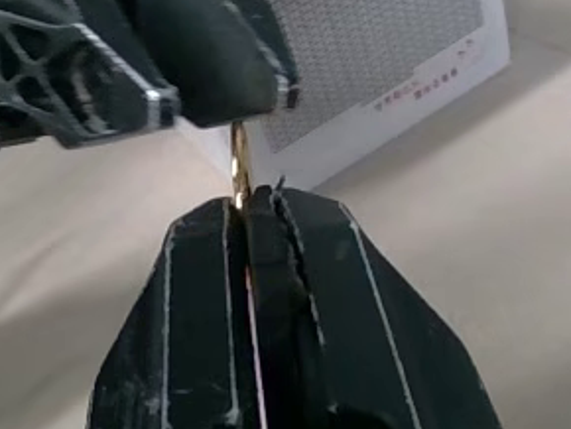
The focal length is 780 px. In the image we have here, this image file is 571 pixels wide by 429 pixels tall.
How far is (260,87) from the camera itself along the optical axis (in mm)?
106

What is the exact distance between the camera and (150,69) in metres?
0.10

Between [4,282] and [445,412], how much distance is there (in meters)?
0.41

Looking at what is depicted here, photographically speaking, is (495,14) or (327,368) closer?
(327,368)

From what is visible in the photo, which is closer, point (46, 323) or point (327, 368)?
point (327, 368)

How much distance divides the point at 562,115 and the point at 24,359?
0.995 feet

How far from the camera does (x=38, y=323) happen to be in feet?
1.32

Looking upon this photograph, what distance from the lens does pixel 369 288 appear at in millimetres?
75

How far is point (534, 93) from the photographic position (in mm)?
436

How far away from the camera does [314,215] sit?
8.8 centimetres

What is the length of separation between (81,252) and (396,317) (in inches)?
15.33

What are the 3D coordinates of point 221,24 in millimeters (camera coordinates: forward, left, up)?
(117, 10, 29)

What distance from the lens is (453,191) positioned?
403 millimetres

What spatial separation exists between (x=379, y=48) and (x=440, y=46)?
3.8 centimetres

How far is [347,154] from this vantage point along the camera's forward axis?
398 mm

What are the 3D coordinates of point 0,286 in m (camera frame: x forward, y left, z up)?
(0.431, 0.163, -0.042)

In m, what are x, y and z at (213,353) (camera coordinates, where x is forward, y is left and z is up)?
(0.068, 0.006, -0.012)

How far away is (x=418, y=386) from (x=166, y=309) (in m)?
0.02

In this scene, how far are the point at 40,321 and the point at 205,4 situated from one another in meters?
0.32

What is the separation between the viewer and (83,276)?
0.42 metres
